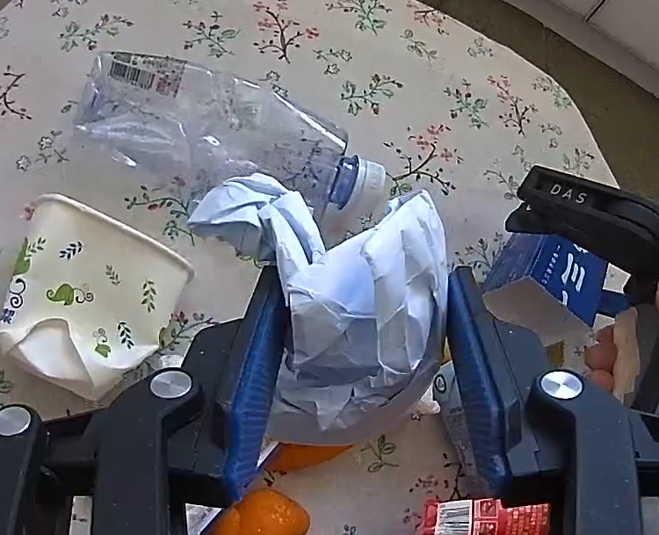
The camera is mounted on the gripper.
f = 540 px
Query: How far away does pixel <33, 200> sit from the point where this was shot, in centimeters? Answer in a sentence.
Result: The estimated depth of pixel <33, 200> from the camera is 27.4 centimeters.
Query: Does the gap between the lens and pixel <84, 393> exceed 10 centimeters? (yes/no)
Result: yes
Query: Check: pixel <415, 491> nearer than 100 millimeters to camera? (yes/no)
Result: no
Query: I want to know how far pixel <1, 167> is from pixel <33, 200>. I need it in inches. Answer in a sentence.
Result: Measured point to point, pixel <1, 167> and pixel <33, 200> are 1.2 inches apart.
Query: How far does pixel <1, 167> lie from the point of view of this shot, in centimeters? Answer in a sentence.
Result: The range from the camera to pixel <1, 167> is 27.2 centimeters.
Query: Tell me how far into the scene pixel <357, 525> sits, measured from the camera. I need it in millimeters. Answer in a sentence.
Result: The distance between the lens and pixel <357, 525> is 270 millimeters.
